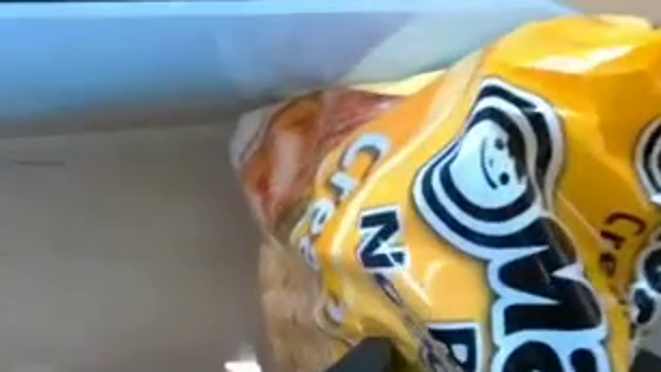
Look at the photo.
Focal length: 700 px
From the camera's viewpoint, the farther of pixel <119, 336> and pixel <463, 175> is pixel <119, 336>.
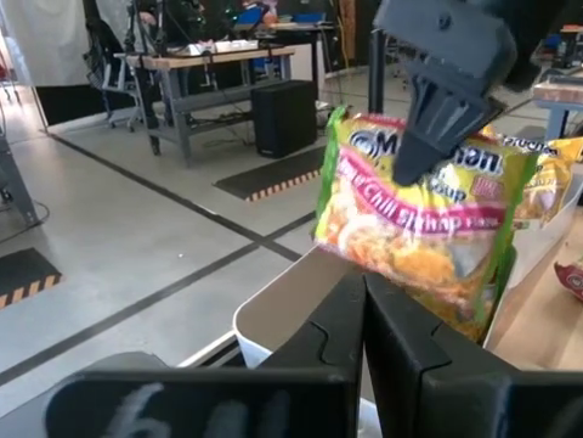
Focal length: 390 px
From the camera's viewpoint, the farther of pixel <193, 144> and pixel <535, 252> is pixel <193, 144>.
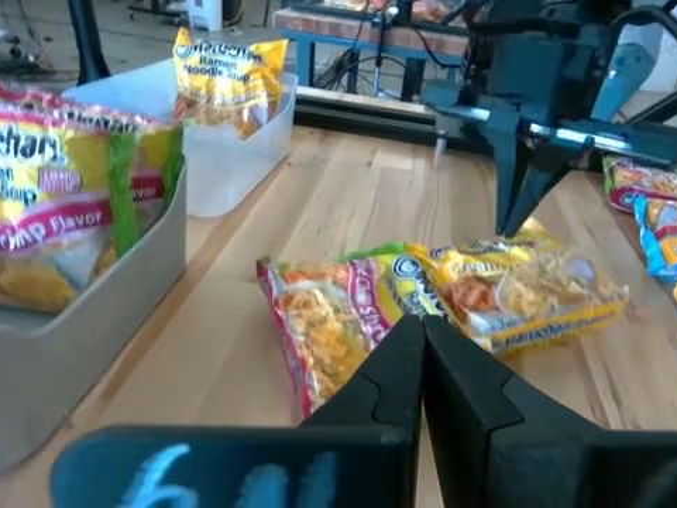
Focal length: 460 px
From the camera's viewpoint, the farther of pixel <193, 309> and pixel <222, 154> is pixel <222, 154>.
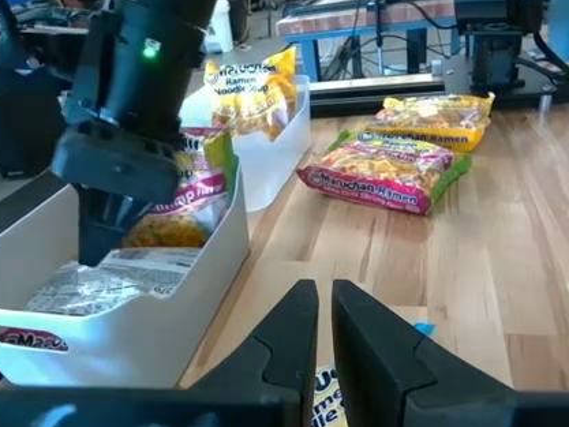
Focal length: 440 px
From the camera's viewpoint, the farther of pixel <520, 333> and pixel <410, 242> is pixel <410, 242>.
